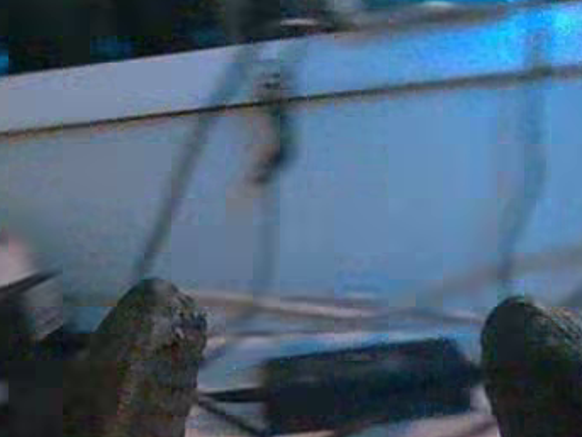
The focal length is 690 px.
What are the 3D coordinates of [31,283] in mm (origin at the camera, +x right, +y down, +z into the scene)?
(-171, 44, 452)

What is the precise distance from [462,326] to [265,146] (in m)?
0.18

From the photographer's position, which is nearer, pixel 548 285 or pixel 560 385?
pixel 560 385

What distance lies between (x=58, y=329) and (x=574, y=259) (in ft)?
1.14

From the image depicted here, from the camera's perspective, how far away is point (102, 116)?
18.56 inches

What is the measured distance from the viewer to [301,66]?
1.429ft

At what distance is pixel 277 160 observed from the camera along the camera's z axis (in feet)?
1.53

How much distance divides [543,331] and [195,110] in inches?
15.71

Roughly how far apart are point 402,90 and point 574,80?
0.335 ft

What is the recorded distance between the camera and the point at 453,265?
1.501 feet

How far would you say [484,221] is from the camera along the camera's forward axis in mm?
450

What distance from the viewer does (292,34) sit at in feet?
1.43

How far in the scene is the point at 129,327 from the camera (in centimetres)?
8.6

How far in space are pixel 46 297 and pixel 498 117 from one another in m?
0.32

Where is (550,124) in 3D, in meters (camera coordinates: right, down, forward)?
(0.160, -0.057, 0.433)

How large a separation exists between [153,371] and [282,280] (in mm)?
400

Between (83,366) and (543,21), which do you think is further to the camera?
(543,21)

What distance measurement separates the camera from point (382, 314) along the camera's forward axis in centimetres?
46.8

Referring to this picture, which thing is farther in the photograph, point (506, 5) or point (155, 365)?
point (506, 5)

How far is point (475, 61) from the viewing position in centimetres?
42.2

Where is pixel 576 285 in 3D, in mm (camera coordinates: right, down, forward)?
(188, 45, 454)
